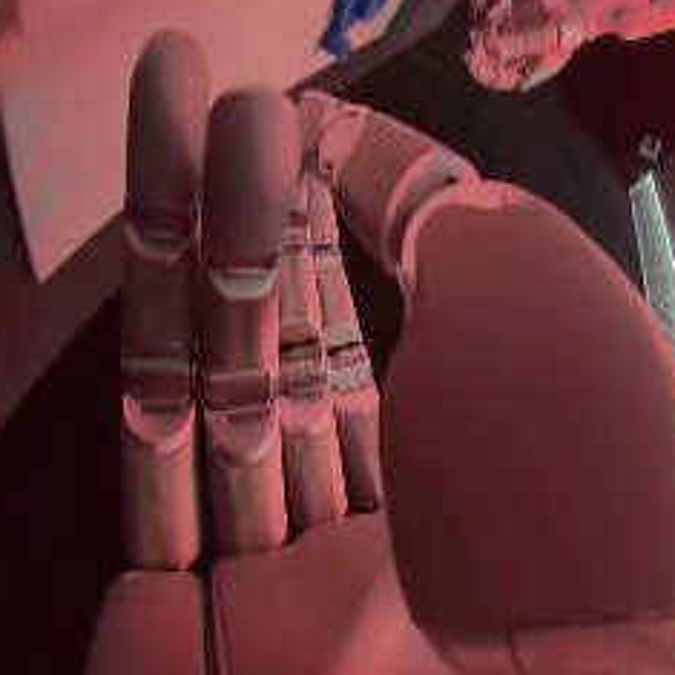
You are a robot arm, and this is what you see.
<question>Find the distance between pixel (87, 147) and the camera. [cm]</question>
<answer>14.7 cm</answer>
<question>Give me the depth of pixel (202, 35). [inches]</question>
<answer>6.4 in</answer>
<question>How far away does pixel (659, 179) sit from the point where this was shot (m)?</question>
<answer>2.135 m</answer>
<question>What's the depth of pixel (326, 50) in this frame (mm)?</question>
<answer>289 mm</answer>
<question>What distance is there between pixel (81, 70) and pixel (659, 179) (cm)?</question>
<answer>331.6 cm</answer>
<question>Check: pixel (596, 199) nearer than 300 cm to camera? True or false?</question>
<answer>true</answer>
